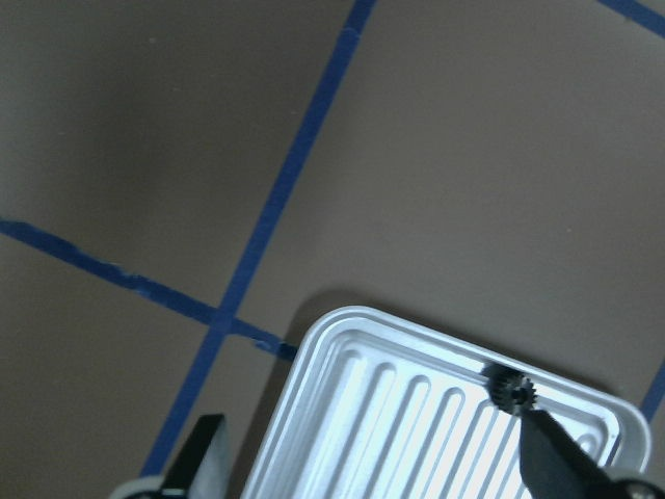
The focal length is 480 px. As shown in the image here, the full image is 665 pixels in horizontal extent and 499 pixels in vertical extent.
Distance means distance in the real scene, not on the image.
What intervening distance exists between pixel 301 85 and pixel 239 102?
0.033 m

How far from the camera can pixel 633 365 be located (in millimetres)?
269

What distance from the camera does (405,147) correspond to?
0.255 m

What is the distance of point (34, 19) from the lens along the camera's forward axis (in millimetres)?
243

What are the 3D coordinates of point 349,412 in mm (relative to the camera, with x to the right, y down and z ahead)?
(9, 87, 260)

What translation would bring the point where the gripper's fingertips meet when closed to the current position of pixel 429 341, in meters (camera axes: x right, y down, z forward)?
(0.039, -0.009, 0.098)

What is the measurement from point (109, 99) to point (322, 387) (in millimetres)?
186

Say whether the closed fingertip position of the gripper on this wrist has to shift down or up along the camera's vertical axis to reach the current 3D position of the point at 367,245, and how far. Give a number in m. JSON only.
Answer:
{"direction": "up", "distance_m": 0.061}

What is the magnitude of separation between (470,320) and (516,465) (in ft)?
0.280

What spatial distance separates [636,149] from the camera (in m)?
0.260

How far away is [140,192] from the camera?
9.88 inches

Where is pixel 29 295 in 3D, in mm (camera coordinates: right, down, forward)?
(-159, 23, 252)

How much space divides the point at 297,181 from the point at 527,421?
0.161 m

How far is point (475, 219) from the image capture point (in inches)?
10.20

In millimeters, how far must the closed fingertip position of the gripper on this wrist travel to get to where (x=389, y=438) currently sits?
112

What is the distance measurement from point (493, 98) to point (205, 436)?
0.709ft

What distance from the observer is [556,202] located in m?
0.260

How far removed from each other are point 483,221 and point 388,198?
5.3 cm

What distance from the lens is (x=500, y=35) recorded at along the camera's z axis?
25.3 cm

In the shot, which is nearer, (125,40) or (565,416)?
(125,40)

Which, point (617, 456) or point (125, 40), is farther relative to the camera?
point (617, 456)

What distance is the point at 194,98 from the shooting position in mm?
249

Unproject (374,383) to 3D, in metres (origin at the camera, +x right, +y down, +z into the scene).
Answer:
(0.022, 0.071, 0.260)

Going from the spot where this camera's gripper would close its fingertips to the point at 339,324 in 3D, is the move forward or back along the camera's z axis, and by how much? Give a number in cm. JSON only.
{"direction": "forward", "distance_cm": 9.5}
